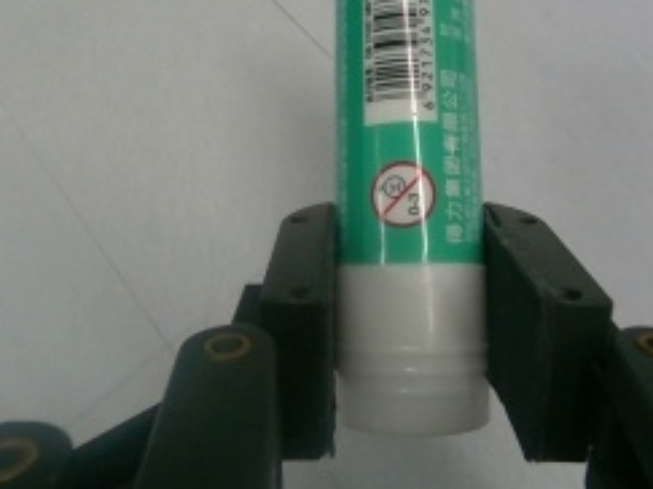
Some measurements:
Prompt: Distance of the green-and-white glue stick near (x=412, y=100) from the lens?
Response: 88 millimeters

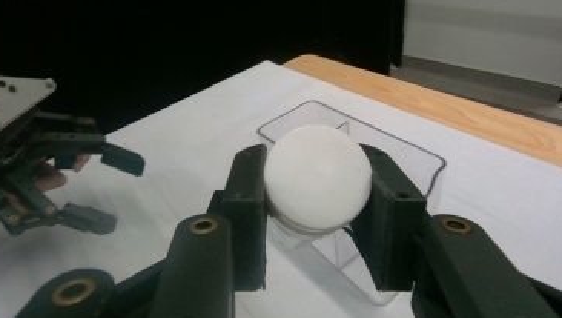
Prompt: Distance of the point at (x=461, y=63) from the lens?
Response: 1716 millimeters

